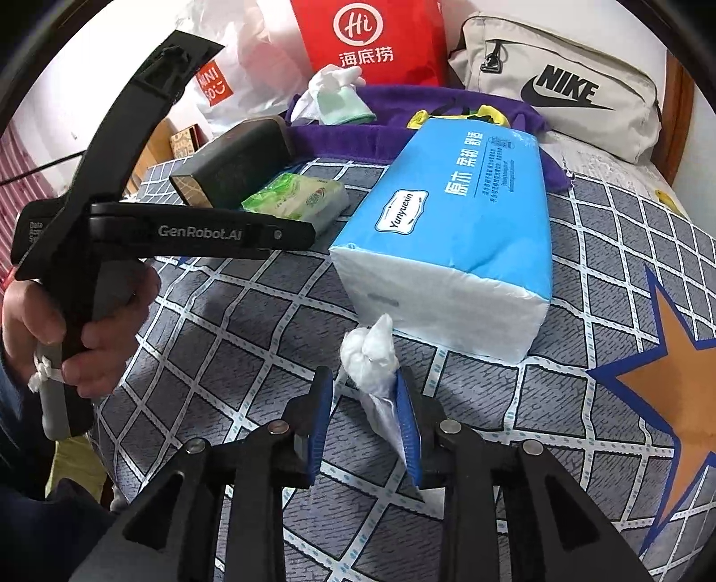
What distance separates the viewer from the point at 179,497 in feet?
0.141

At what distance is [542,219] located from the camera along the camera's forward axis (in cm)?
9.3

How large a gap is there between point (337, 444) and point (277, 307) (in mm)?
89

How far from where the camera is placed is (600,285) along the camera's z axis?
0.131 meters

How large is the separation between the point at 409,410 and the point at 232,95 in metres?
0.562

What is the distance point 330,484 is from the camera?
0.104m

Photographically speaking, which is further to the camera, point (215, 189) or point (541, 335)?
point (215, 189)

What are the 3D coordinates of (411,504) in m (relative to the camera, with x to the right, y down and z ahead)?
(0.020, 0.083, 0.091)

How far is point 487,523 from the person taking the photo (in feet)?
0.134

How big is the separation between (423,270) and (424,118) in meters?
0.222

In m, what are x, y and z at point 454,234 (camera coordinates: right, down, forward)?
(0.033, -0.025, 0.095)

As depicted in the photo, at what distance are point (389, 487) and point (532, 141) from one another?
216mm

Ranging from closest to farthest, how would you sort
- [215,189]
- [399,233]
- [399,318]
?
[399,233] < [399,318] < [215,189]

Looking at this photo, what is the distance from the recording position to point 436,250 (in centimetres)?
9.3

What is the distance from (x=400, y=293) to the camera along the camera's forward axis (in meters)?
0.111

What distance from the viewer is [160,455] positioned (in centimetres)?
11.9

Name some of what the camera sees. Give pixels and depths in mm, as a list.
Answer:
- crumpled white tissue wad (369, 354): 109 mm
- blue tissue pack (461, 233): 94 mm
- checked bedspread (251, 358): 148 mm

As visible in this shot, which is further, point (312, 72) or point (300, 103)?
point (312, 72)
